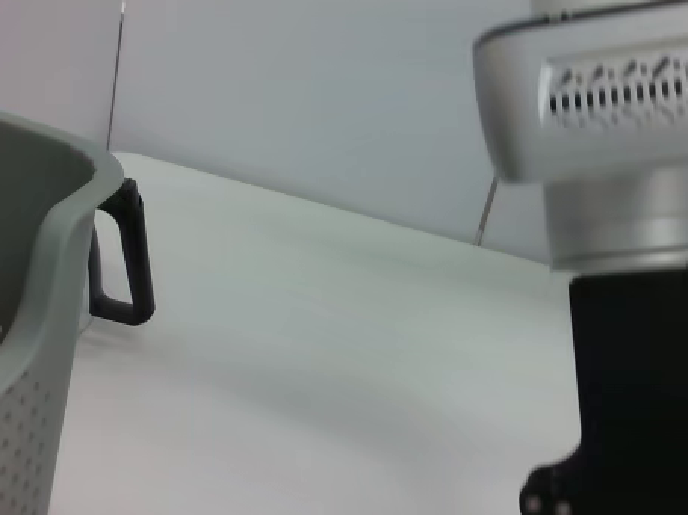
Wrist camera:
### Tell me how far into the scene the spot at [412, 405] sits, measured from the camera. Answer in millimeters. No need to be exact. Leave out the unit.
595

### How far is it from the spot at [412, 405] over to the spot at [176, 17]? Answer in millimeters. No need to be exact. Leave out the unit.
462

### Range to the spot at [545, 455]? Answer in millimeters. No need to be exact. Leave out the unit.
579

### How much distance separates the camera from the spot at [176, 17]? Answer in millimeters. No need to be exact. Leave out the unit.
859

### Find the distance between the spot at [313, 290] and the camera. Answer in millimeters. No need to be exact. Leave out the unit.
716

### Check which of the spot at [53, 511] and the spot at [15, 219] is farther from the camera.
spot at [53, 511]

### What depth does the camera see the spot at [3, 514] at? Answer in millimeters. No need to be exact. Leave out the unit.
296

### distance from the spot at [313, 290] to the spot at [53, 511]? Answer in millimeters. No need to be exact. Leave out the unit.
319

